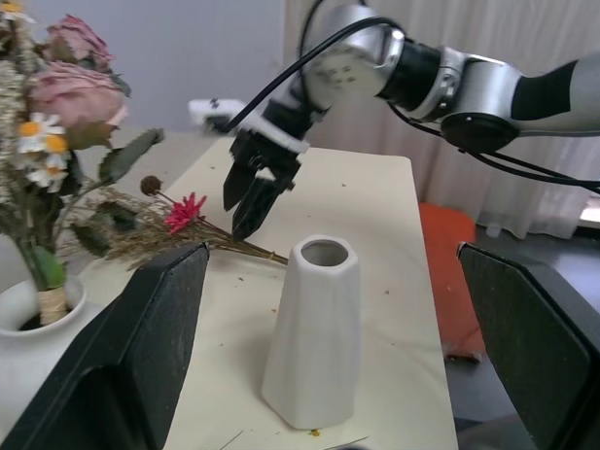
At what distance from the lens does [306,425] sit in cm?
27.9

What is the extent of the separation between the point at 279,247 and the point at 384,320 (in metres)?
0.157

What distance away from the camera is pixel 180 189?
1.941ft

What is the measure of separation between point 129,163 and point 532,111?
32.3cm

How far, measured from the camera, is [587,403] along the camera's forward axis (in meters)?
0.061

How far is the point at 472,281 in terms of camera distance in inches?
3.83

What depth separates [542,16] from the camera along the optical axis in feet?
3.958

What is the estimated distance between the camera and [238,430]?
0.923 ft

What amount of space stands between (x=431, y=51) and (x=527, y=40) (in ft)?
3.892

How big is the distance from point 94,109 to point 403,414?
0.966ft

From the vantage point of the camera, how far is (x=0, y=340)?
7.59 inches

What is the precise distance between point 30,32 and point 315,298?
202 millimetres

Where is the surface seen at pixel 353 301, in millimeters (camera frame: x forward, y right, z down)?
(249, 35, 50)

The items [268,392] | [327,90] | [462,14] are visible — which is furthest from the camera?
[462,14]

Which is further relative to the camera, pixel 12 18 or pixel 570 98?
pixel 570 98

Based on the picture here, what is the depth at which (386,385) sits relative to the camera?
31.7 centimetres

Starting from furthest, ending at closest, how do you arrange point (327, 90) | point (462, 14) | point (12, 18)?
point (462, 14) > point (327, 90) > point (12, 18)

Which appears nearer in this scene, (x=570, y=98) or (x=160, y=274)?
(x=160, y=274)

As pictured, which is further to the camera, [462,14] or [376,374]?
[462,14]

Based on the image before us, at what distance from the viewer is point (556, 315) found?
0.067 metres

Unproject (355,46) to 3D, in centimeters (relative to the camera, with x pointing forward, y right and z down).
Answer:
(31.6, 4.6, -14.8)

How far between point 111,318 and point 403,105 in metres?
0.358

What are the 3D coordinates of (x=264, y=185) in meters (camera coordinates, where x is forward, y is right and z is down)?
(0.387, -0.035, -0.040)
